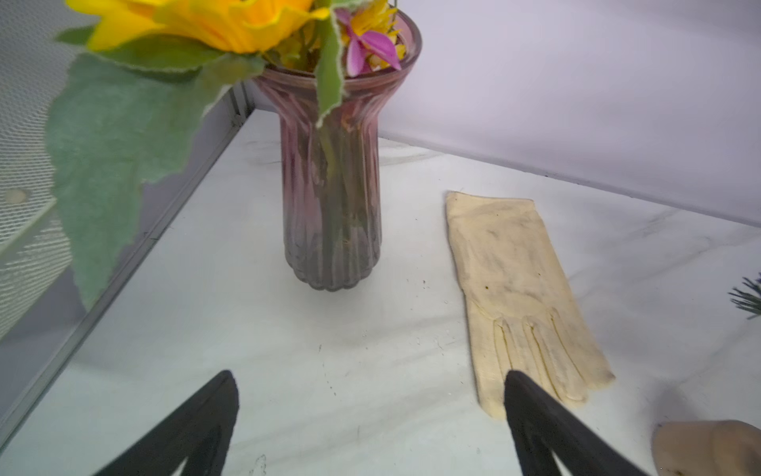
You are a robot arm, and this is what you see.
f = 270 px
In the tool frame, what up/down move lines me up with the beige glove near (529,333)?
down: 12.3 cm
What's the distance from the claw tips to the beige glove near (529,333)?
24.8 cm
